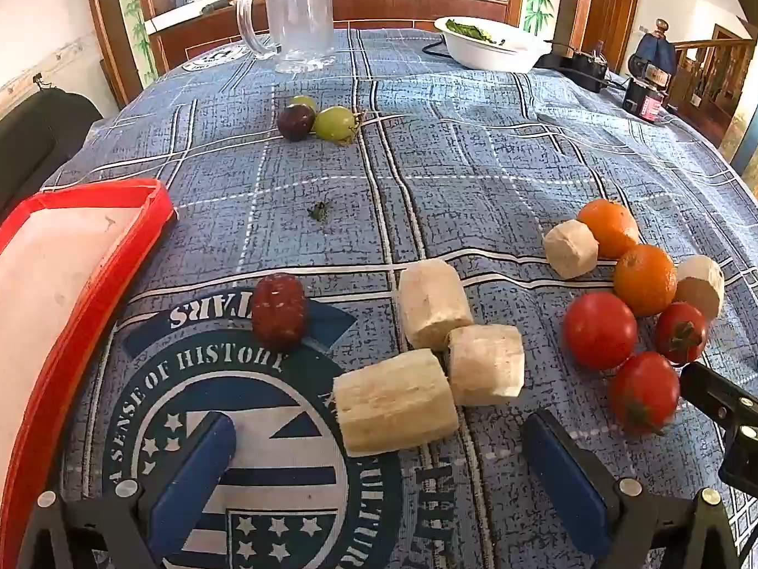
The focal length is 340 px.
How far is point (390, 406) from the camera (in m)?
0.09
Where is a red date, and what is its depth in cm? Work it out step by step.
Location: (277, 301)
Edge pixels: (251, 312), (306, 312)
Size in the image = 306 − 251 = 55 px
Real size ≈ 2.1 cm
Depth = focal length × real size ÷ size in the image = 340 × 2.1 ÷ 55 = 13.0 cm
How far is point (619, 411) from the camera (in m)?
0.10
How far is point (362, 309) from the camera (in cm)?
13.9
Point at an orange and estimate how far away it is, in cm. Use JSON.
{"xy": [611, 221], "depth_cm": 13.7}
